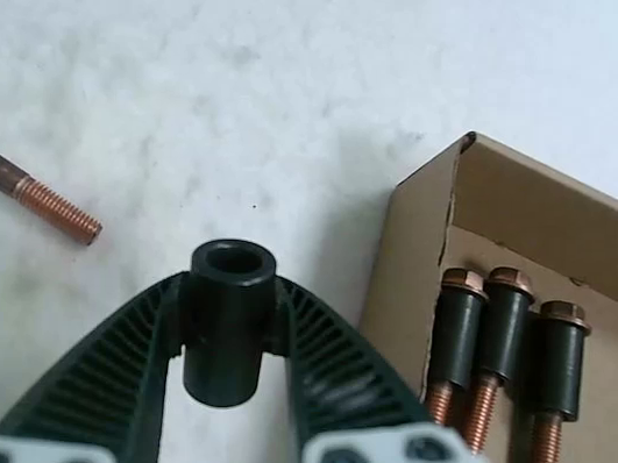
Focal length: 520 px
Planning a pinch grasp on the black sleeve at (226, 347): how wide is it in centimeters?
=> 2.2
Distance of the black sleeve at (226, 347) from the lens in centimeters?
=> 12.5
